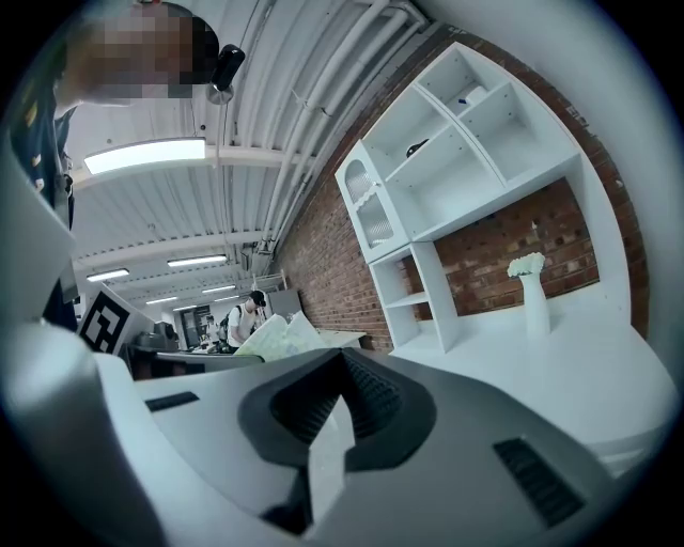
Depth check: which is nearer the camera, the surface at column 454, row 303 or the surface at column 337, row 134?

the surface at column 454, row 303

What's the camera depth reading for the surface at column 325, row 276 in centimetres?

197cm

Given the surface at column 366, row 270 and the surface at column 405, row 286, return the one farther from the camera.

the surface at column 366, row 270

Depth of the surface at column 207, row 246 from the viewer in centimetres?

264cm

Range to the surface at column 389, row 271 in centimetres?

94cm

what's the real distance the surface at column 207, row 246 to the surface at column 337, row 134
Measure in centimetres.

306cm

